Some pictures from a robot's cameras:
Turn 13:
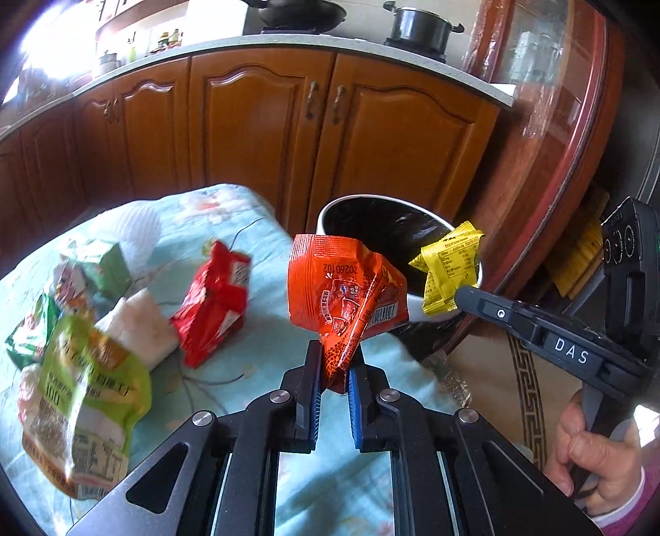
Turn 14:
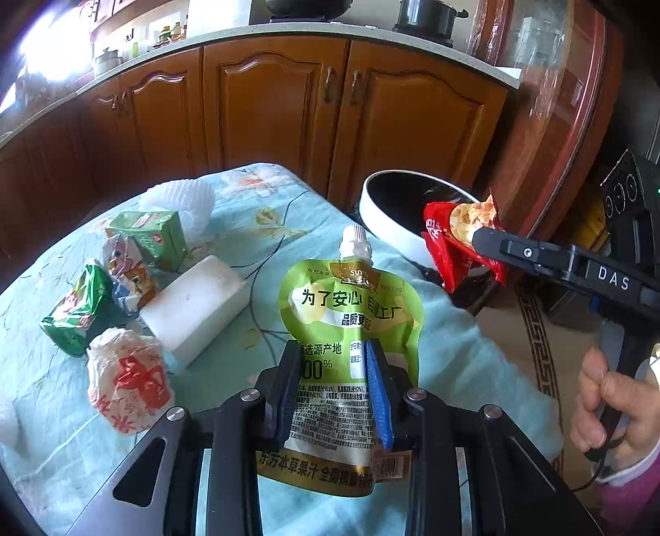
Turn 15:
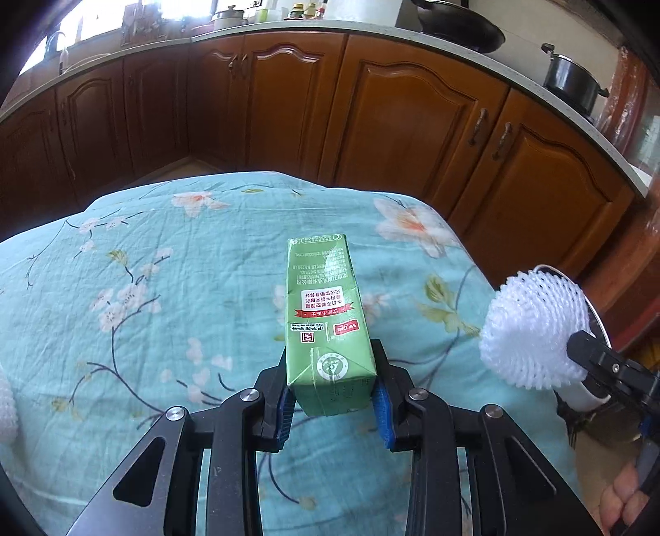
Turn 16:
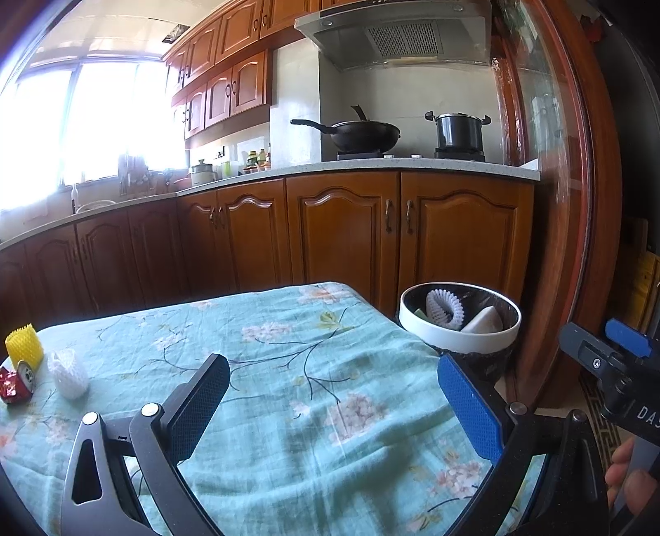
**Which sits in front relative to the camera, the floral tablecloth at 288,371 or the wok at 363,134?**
The floral tablecloth is closer.

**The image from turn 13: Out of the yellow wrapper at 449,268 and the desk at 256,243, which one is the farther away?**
It's the desk.

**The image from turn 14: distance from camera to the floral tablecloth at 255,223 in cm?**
Close to 27.6cm.

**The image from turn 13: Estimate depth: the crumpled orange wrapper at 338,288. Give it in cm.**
The camera is 10.8cm from the crumpled orange wrapper at 338,288.

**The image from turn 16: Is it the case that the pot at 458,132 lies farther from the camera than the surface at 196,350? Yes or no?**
Yes

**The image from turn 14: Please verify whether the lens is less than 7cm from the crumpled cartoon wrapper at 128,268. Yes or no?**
No

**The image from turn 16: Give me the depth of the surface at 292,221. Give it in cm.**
101.4cm.

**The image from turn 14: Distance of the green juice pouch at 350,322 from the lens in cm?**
Approximately 12.5cm.

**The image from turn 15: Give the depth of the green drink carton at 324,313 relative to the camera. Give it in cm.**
It's 10.1cm away.

